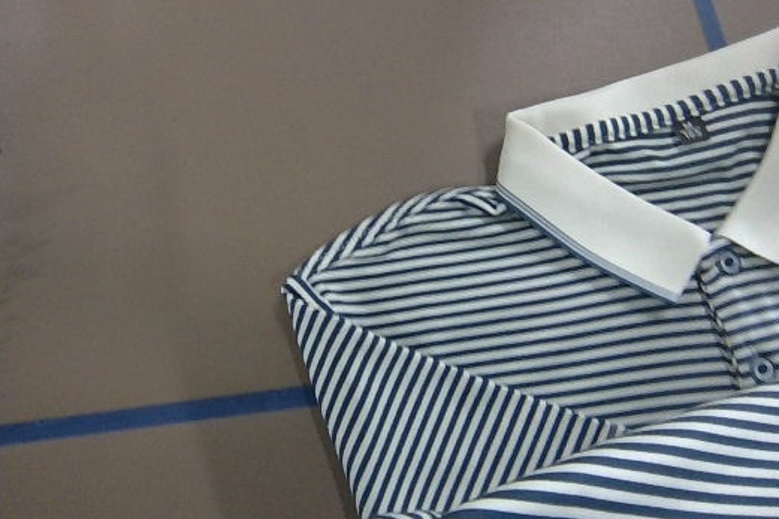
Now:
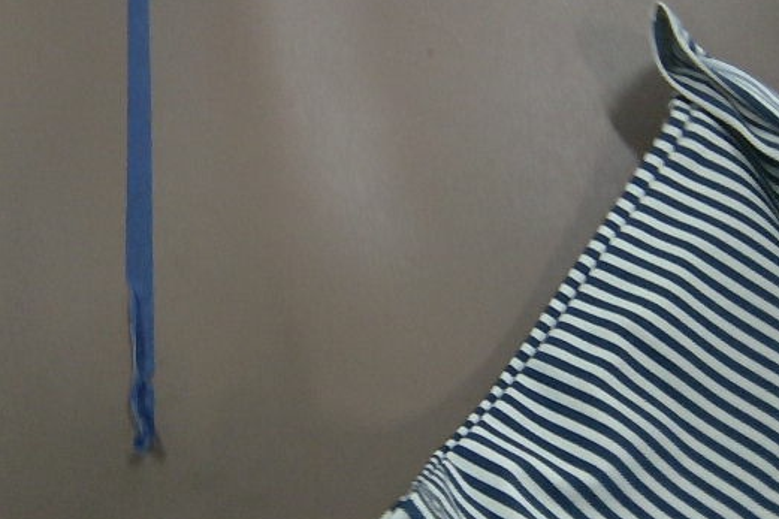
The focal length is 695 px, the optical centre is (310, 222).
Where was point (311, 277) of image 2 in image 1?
[93, 55]
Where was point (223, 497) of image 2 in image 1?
[35, 180]
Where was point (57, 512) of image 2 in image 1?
out of view
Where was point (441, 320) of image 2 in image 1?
[170, 80]
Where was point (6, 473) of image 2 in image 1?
out of view
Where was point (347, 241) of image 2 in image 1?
[117, 33]
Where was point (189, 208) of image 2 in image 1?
[18, 13]
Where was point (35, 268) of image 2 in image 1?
out of view
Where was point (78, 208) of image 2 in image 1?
out of view
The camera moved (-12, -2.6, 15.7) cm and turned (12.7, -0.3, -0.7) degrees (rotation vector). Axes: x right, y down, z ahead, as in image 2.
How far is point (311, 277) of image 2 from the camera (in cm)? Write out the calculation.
In image 1: (93, 55)
Lens distortion: small
With the camera's turn undone = (93, 55) rotated by (-12.7, 0.3, 0.7) degrees = (104, 210)
Parallax in x = 104 − 311 = -207 px
Pixels from centre = 104 − 310 = -206 px
Depth = (focal length × move right − pixels from centre × move ahead) ÷ parallax = (695 × (-12) − (-206) × 15.7) ÷ (-207) = (-8340 − (-3234.2)) ÷ (-207) = -5105.8 ÷ (-207) = 24.7 cm
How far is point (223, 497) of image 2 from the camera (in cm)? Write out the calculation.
In image 1: (35, 180)
Lens distortion: small
With the camera's turn undone = (35, 180) rotated by (-12.7, 0.3, 0.7) degrees = (36, 332)
Parallax in x = 36 − 223 = -187 px
Pixels from centre = 36 − 310 = -274 px
Depth = (focal length × move right − pixels from centre × move ahead) ÷ parallax = (695 × (-12) − (-274) × 15.7) ÷ (-187) = (-8340 − (-4301.8)) ÷ (-187) = -4038.2 ÷ (-187) = 21.6 cm
